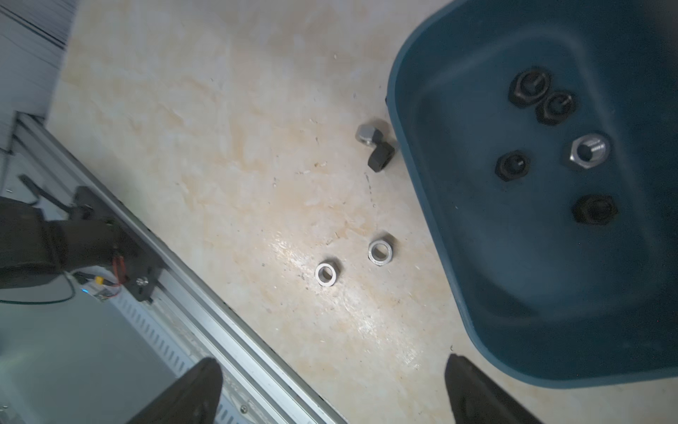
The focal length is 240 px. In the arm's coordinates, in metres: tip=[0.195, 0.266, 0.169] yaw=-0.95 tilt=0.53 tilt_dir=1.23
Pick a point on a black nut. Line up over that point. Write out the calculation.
Black nut: pixel (594, 209)
Where the gripper would land: (384, 272)
Error right in the picture ≈ 0.160 m
Error up in the picture ≈ 0.061 m
Picture right, in the arm's axes = (cos(yaw), sin(yaw)) = (cos(-0.95), sin(-0.95)) = (0.582, -0.813)
Picture up, in the arm's axes = (-sin(yaw), cos(yaw)) = (0.813, 0.582)
Move = error right * picture right + error up * picture up = 0.160 * (0.582, -0.813) + 0.061 * (0.813, 0.582) = (0.143, -0.095) m
New position = tip + move = (0.195, 0.266) + (0.143, -0.095) = (0.338, 0.171) m
Length of the move = sqrt(0.143^2 + (-0.095)^2) = 0.172 m
Lined up to begin with (within 0.02 m)? 0.172 >= 0.02, so no
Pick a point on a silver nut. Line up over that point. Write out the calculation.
Silver nut: pixel (368, 134)
Where the gripper would land: (384, 272)
Error right in the picture ≈ -0.013 m
Error up in the picture ≈ 0.126 m
Picture right, in the arm's axes = (cos(yaw), sin(yaw)) = (cos(-0.95), sin(-0.95)) = (0.582, -0.813)
Picture up, in the arm's axes = (-sin(yaw), cos(yaw)) = (0.813, 0.582)
Move = error right * picture right + error up * picture up = -0.013 * (0.582, -0.813) + 0.126 * (0.813, 0.582) = (0.095, 0.084) m
New position = tip + move = (0.195, 0.266) + (0.095, 0.084) = (0.290, 0.350) m
Length of the move = sqrt(0.095^2 + 0.084^2) = 0.127 m
Lined up to begin with (within 0.02 m)? 0.127 >= 0.02, so no
